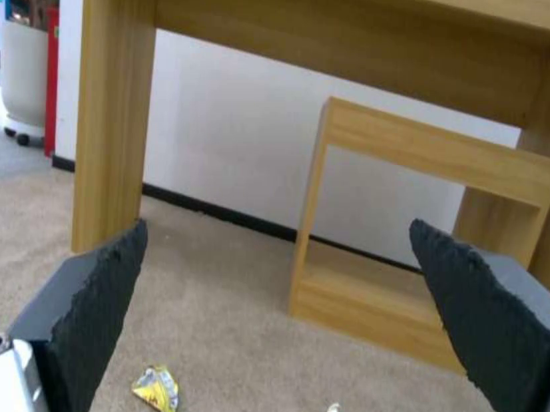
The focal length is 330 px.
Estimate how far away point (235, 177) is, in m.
1.420
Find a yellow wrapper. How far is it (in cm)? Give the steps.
Location: (156, 389)
Edge pixels: (150, 405), (172, 377)
Apparent size = sqrt((172 - 150)**2 + (405 - 377)**2) = 36 px
True size ~ 5.7 cm
Depth = focal length * true size / apparent size = 330 * 5.7 / 36 = 52.2 cm
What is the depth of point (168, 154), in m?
1.448
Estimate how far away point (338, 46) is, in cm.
102.4
